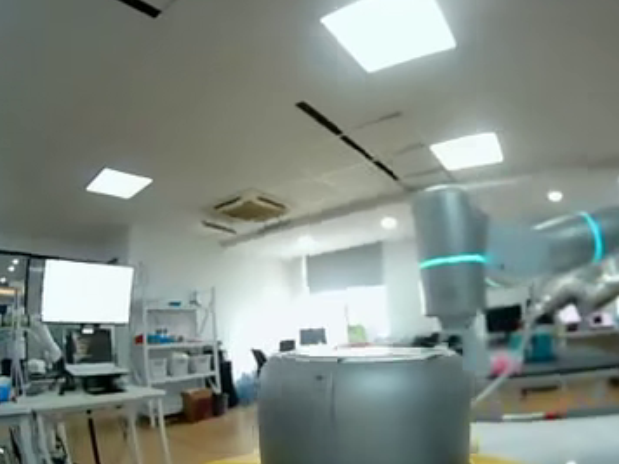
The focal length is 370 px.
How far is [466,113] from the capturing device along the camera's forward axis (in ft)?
8.95

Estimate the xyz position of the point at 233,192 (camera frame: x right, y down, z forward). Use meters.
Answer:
(-0.864, -0.469, 4.139)

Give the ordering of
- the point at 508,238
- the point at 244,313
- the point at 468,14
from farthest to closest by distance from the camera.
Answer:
1. the point at 244,313
2. the point at 468,14
3. the point at 508,238

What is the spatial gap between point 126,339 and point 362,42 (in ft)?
14.30

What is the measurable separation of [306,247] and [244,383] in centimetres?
226.6

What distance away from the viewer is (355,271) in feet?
17.50

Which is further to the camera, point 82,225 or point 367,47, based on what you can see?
point 82,225

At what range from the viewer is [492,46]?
1.94 metres

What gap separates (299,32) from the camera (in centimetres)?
196.8

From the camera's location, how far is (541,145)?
9.894 ft

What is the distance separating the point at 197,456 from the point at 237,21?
10.494 feet

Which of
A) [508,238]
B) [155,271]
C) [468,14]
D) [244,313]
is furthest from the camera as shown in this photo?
[244,313]

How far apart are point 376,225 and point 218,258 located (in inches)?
94.17

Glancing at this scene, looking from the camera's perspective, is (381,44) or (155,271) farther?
(155,271)

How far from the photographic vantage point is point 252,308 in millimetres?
5600

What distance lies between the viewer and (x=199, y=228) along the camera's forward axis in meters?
5.14

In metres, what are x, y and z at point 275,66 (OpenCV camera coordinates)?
(-0.256, -1.092, 2.257)

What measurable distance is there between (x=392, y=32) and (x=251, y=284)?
14.887 feet

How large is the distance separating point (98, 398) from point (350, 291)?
13.703 feet

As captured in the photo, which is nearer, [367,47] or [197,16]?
[197,16]

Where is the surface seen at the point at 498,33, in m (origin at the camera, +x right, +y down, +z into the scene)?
(1.064, -1.290, 1.824)

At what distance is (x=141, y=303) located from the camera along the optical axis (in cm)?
423.6

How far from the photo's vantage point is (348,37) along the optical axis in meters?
1.90
